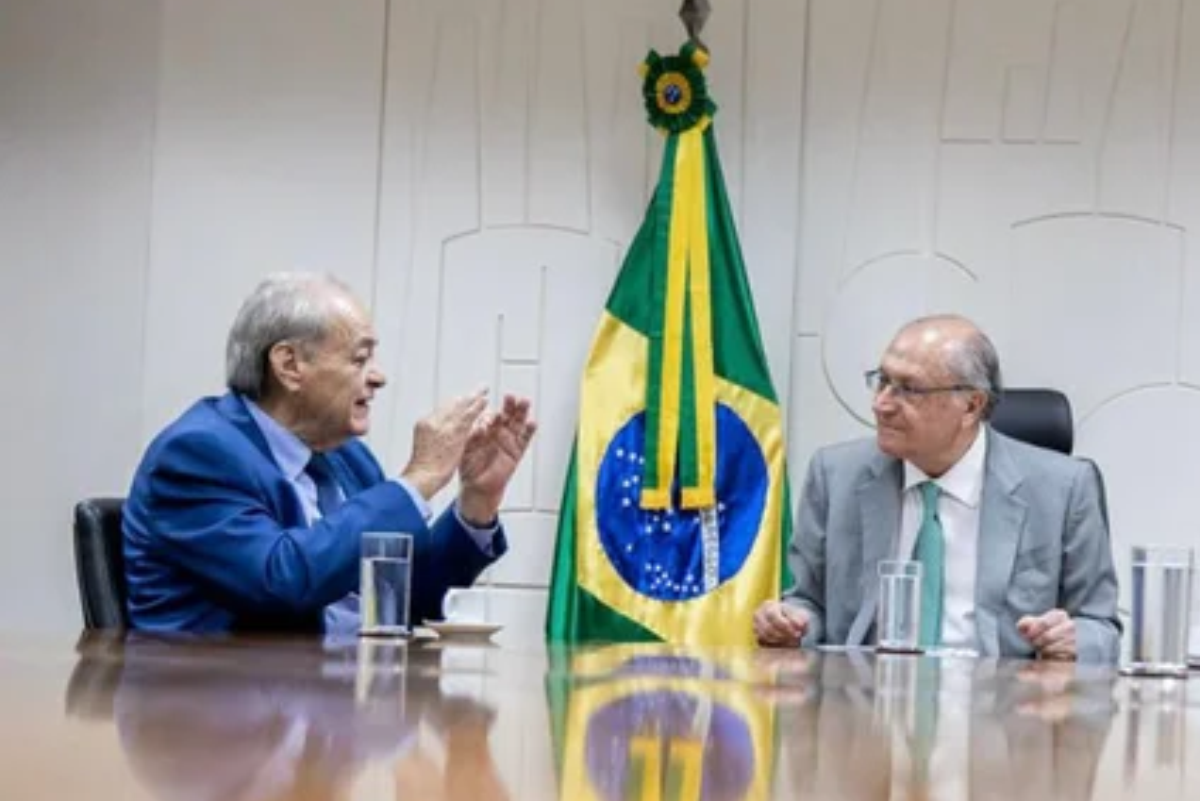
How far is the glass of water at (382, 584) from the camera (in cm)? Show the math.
Edges: (387, 532), (383, 636)
Real size ≈ 13.5 cm
Apparent size = sqrt((387 - 383)^2 + (636 - 532)^2) = 104 px
Focal length ≈ 1940 px
Depth = focal length * real size / apparent size = 1940 * 13.5 / 104 = 251.8 cm
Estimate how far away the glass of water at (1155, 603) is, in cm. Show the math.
Edges: (1164, 547), (1157, 675)
Real size ≈ 16.0 cm
Apparent size = sqrt((1164 - 1157)^2 + (675 - 547)^2) = 128 px
Depth = focal length * real size / apparent size = 1940 * 16.0 / 128 = 242.5 cm
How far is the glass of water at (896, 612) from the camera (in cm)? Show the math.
Edges: (899, 560), (899, 653)
Real size ≈ 14.0 cm
Apparent size = 653 - 560 = 93 px
Depth = focal length * real size / apparent size = 1940 * 14.0 / 93 = 292.0 cm
